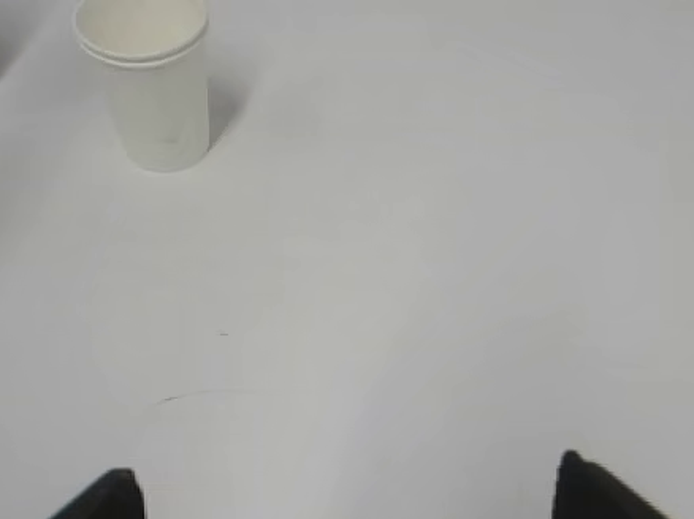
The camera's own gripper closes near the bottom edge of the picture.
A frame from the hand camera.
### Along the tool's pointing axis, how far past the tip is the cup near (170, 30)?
0.396 metres

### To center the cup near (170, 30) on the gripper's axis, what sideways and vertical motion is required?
left: 0.097 metres and up: 0.055 metres

